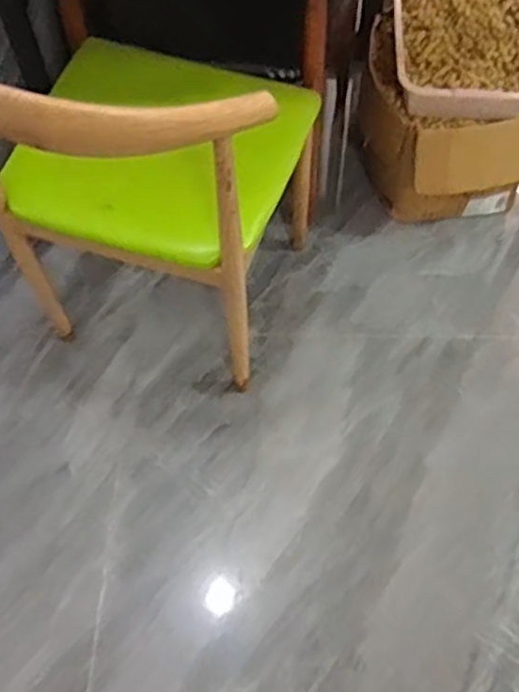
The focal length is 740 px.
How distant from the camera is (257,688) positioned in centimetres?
116.7

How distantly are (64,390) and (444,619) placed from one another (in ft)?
2.454

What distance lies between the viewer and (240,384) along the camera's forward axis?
1324 mm

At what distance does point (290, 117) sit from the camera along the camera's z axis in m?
1.055

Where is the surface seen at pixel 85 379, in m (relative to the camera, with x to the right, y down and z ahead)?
(-0.314, 0.056, 1.394)

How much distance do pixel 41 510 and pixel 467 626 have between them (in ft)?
2.297

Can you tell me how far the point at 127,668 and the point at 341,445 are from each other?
47.1cm

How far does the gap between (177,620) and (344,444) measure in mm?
383

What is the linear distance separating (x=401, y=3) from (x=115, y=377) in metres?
0.865

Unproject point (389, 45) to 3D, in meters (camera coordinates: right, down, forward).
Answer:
(0.238, -0.551, 1.299)

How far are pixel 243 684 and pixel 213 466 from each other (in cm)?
33.1

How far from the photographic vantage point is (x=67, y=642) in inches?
46.82

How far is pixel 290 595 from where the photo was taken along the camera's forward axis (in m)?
1.220

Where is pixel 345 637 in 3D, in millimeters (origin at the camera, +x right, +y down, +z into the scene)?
(135, 443, 1194)

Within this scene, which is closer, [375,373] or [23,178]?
[23,178]

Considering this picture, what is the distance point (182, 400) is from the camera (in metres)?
1.364

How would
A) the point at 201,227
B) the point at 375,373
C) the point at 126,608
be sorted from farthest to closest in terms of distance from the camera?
the point at 375,373 → the point at 126,608 → the point at 201,227

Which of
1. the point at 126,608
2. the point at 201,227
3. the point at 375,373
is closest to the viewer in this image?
the point at 201,227

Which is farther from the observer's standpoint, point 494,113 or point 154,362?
point 154,362

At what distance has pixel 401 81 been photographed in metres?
1.243

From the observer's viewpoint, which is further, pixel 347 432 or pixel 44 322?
pixel 44 322

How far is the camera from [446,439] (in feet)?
4.357

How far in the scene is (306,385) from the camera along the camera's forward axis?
1.365 m
